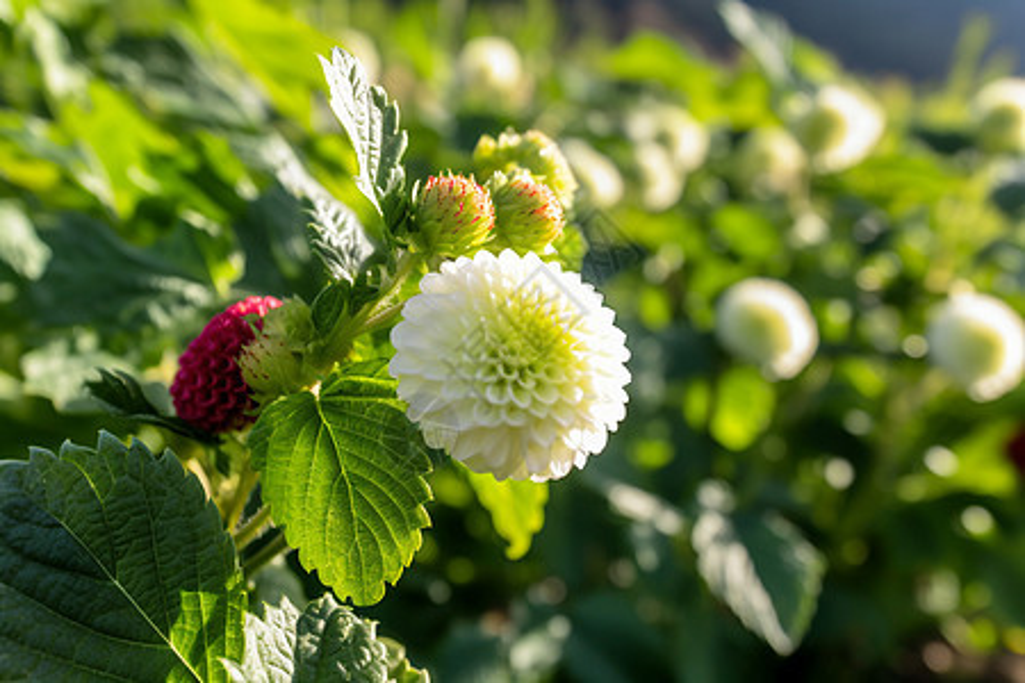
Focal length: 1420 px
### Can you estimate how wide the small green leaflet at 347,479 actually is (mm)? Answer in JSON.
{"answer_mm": 36}

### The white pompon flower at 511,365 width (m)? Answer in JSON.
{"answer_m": 0.049}

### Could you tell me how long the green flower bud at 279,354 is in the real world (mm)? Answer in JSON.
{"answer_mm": 24}

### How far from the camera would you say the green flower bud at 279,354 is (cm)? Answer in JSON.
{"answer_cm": 31.2}

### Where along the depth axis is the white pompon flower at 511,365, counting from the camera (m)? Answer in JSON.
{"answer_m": 0.291}

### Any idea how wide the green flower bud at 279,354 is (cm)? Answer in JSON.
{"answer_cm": 1.7}

